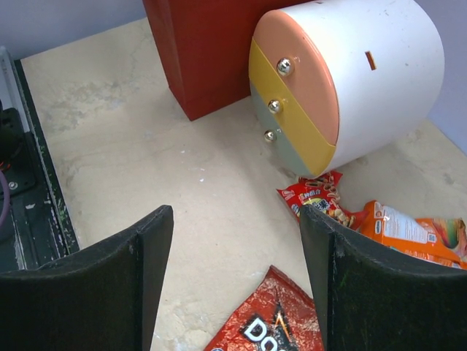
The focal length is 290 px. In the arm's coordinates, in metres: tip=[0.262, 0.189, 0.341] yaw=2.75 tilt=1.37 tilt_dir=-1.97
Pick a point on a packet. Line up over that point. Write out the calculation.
Packet: at (276, 319)
Spot straight below the gripper: (237, 288)
Offset right in the picture ≈ 0.055 m
Offset up in the picture ≈ -0.045 m
Picture right, in the arm's axes = (cos(yaw), sin(yaw)) = (cos(2.75), sin(2.75)) = (-0.924, 0.382)
Picture up, in the arm's axes = (-sin(yaw), cos(yaw)) = (-0.382, -0.924)
Move = offset right × picture right + offset up × picture up = 0.055 × (-0.924, 0.382) + (-0.045) × (-0.382, -0.924) = (-0.034, 0.063) m
Goal = tip + move = (0.262, 0.189) + (-0.034, 0.063) = (0.228, 0.252) m
Length of the move = √((-0.034)² + 0.063²) = 0.072 m
Lined up already (within 0.02 m)? 0.072 ≥ 0.02, so no
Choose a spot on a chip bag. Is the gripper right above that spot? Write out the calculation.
Chip bag: at (318, 191)
Spot straight below the gripper: (237, 288)
Offset right in the picture ≈ 0.130 m
Offset up in the picture ≈ 0.137 m
Picture right, in the arm's axes = (cos(yaw), sin(yaw)) = (cos(2.75), sin(2.75)) = (-0.924, 0.382)
Picture up, in the arm's axes = (-sin(yaw), cos(yaw)) = (-0.382, -0.924)
Move = offset right × picture right + offset up × picture up = 0.130 × (-0.924, 0.382) + 0.137 × (-0.382, -0.924) = (-0.172, -0.077) m
Goal = tip + move = (0.262, 0.189) + (-0.172, -0.077) = (0.090, 0.112) m
Length of the move = √((-0.172)² + (-0.077)²) = 0.188 m
Lined up (within 0.02 m)? 0.188 ≥ 0.02, so no
